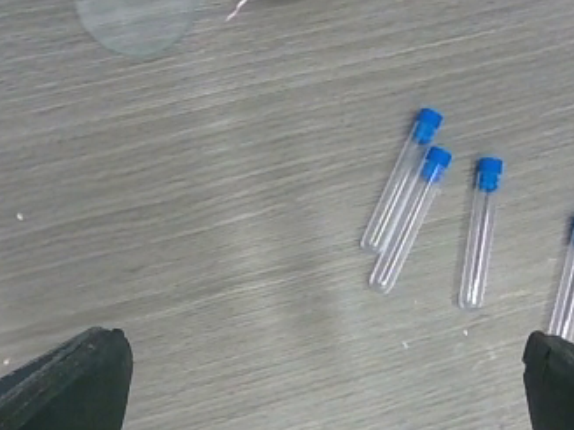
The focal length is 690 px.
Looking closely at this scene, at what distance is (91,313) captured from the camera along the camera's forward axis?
1.164 feet

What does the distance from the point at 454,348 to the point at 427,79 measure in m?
0.15

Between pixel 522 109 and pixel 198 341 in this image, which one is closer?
pixel 198 341

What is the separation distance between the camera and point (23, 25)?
36.7cm

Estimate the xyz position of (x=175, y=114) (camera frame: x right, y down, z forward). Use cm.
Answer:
(-5.7, -5.2, 36.8)

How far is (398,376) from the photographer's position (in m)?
0.36

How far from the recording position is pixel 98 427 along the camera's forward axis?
0.427ft

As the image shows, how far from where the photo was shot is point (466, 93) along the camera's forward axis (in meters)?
0.38

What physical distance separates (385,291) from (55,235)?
17.3 centimetres

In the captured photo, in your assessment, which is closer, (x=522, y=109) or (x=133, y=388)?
(x=133, y=388)

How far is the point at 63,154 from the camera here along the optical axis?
36.2 centimetres

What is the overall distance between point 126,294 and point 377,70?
0.586 ft

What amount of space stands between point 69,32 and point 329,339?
209mm

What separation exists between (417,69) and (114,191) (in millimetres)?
175

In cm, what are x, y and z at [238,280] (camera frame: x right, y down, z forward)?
(-2.5, 3.5, 36.2)

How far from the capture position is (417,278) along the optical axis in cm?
36.8

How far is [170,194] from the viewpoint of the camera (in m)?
0.36

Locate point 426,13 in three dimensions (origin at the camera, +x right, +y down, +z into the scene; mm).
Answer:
(77, -112, 383)

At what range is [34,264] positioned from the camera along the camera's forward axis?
0.35m

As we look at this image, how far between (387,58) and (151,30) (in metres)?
0.13
